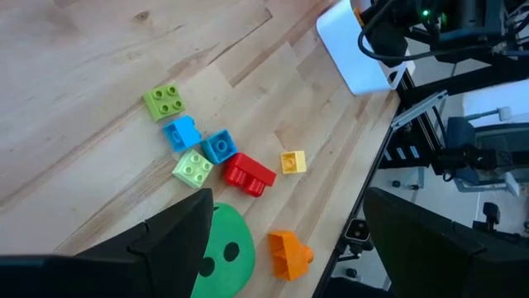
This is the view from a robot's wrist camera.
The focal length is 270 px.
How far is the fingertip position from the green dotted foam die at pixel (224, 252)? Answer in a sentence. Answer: The green dotted foam die at pixel (224, 252) sits 0.161 meters from the gripper's fingertips.
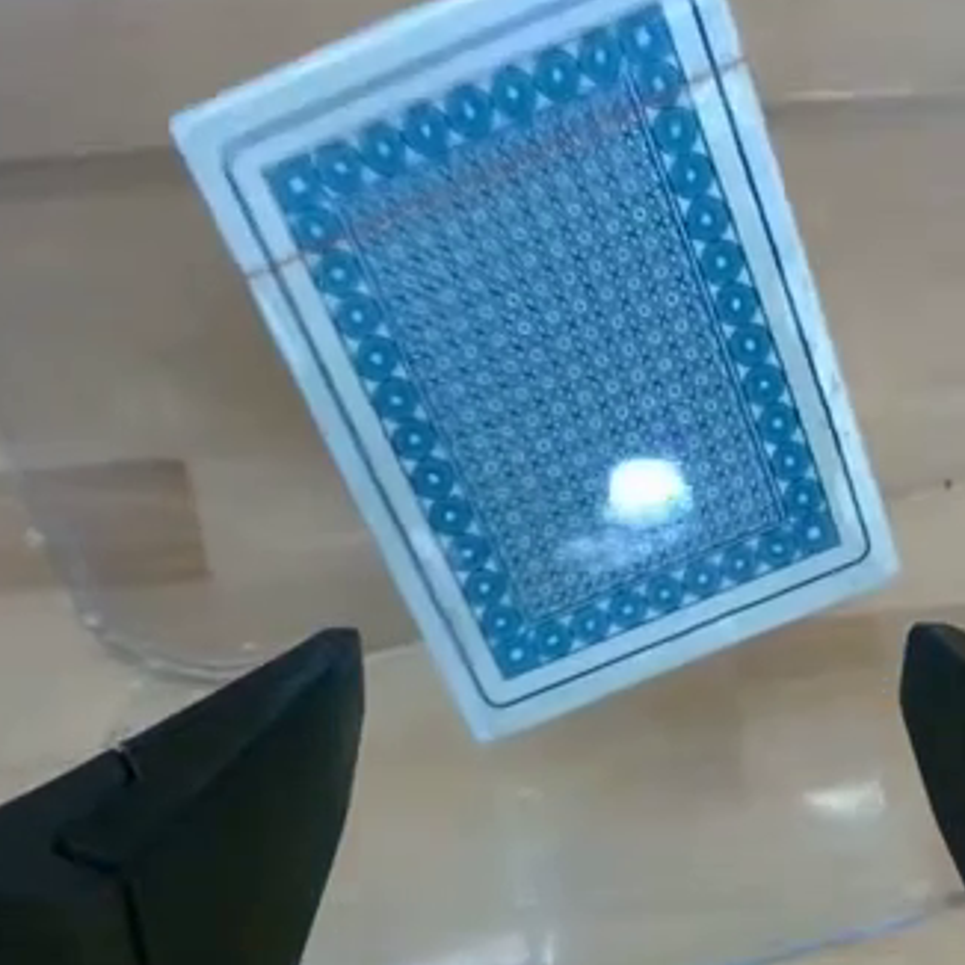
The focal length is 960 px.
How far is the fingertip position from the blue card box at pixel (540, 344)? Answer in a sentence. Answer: The blue card box at pixel (540, 344) sits 0.041 meters from the gripper's fingertips.
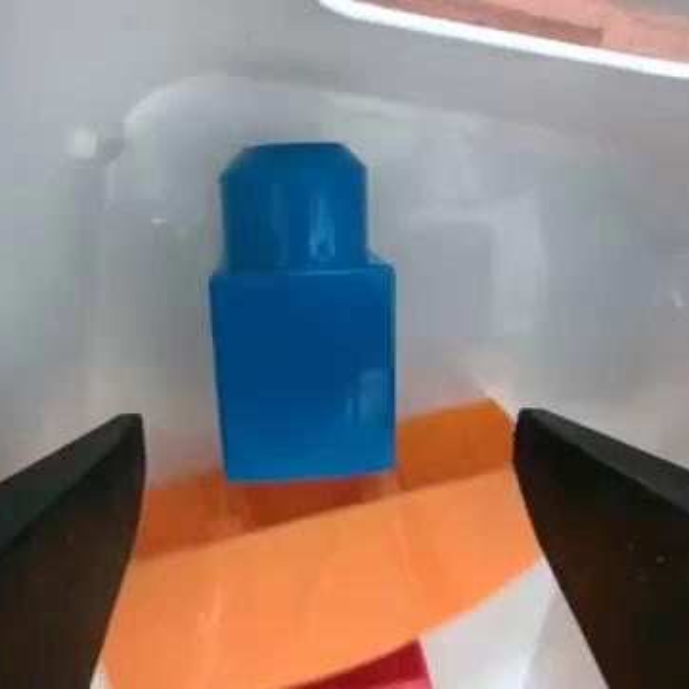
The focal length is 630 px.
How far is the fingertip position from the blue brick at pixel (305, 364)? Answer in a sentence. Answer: The blue brick at pixel (305, 364) sits 0.017 meters from the gripper's fingertips.
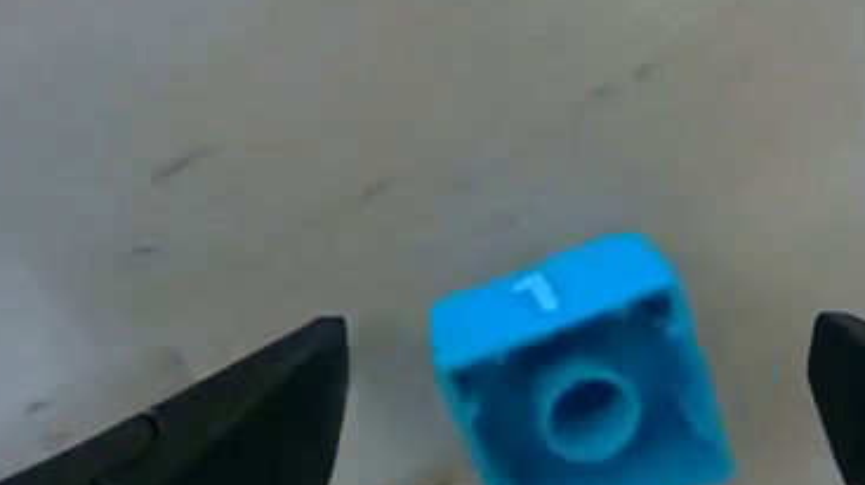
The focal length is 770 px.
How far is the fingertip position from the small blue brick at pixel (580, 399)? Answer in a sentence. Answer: The small blue brick at pixel (580, 399) sits 0.009 meters from the gripper's fingertips.
